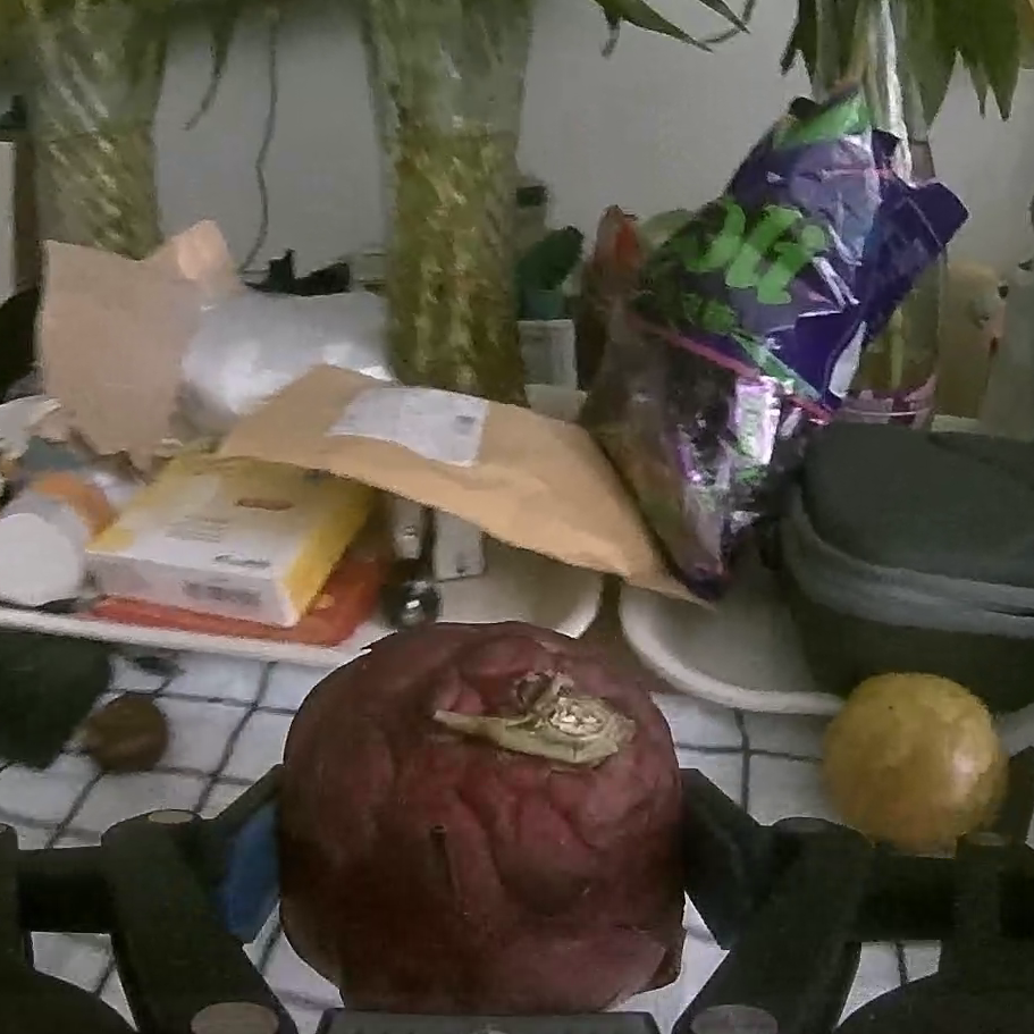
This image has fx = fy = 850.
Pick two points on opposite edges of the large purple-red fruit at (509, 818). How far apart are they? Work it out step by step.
Real size ≈ 5.4 cm
Edges: (279, 818), (679, 818)
Size in the image = 679 − 279 = 400 px
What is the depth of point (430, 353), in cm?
42.9
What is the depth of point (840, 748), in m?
0.252
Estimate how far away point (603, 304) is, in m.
0.720
